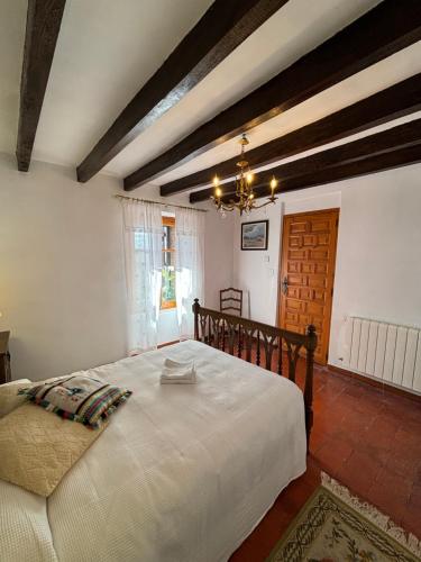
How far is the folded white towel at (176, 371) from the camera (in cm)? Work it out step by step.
Endpoints: (160, 374), (196, 374)
Real size ≈ 25.0 cm
Apparent size = 196 - 160 = 36 px
Focal length ≈ 240 px
Depth = focal length · real size / apparent size = 240 · 25.0 / 36 = 166.7 cm
